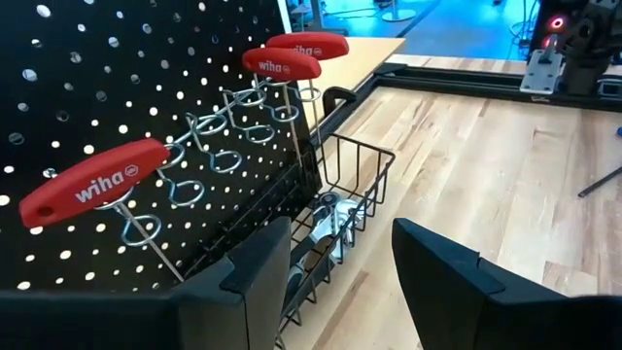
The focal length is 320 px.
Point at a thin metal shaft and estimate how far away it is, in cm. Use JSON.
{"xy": [154, 247], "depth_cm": 26.2}
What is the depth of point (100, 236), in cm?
22.7
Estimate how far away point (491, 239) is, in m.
0.376
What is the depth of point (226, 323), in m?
0.050
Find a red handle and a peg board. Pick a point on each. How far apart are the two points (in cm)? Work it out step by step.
Red handle: pixel (95, 181), depth ≈ 17.0 cm
Peg board: pixel (118, 63), depth ≈ 21.0 cm
Offset across the image ≈ 8.0 cm
Depth offset = 21.0 - 17.0 = 4.0 cm
Distance = √(offset across the image² + depth offset²) = √(8.0² + 4.0²) = 8.9 cm
